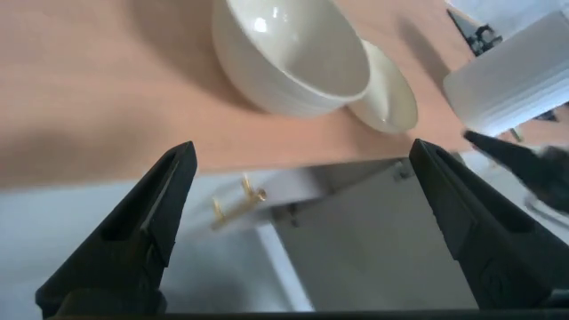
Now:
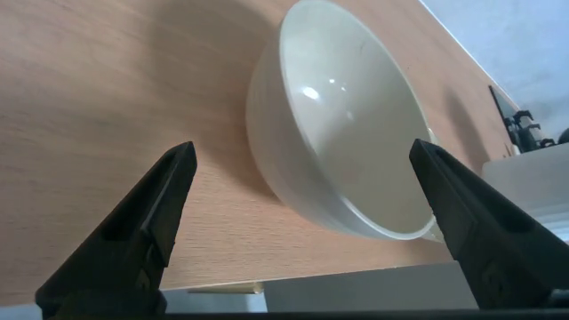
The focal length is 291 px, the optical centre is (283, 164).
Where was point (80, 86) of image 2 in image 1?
[100, 42]
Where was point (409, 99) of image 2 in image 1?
[338, 15]
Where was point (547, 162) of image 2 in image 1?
[493, 59]
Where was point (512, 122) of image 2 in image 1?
[475, 39]
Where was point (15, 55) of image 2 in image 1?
[57, 26]
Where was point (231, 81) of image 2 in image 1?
[199, 29]
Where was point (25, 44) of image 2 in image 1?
[60, 19]
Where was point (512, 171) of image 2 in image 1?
[467, 75]
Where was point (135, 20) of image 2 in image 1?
out of view
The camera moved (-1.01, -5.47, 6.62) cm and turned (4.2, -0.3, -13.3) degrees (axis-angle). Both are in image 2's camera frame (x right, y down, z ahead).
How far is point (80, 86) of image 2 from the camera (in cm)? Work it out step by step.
In image 1: (100, 42)
Lens distortion: small
Without the rotation = (100, 42) rotated by (-4.2, 0.3, 13.3) degrees = (137, 30)
Parallax in x = 137 - 80 = 57 px
Pixels from centre = 137 - 283 = -146 px
Depth = (focal length * move right - pixels from centre * move ahead) / parallax = (291 * (-1.01) - (-146) * 6.62) / 57 = (-293.91 - (-966.52)) / 57 = 672.61 / 57 = 11.8 cm
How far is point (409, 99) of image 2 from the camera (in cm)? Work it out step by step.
In image 1: (338, 15)
Lens distortion: small
Without the rotation = (338, 15) rotated by (-4.2, 0.3, 13.3) degrees = (367, 57)
Parallax in x = 367 - 409 = -42 px
Pixels from centre = 367 - 283 = 84 px
Depth = (focal length * move right - pixels from centre * move ahead) / parallax = (291 * (-1.01) - 84 * 6.62) / (-42) = (-293.91 - 556.08) / (-42) = -849.99 / (-42) = 20.2 cm
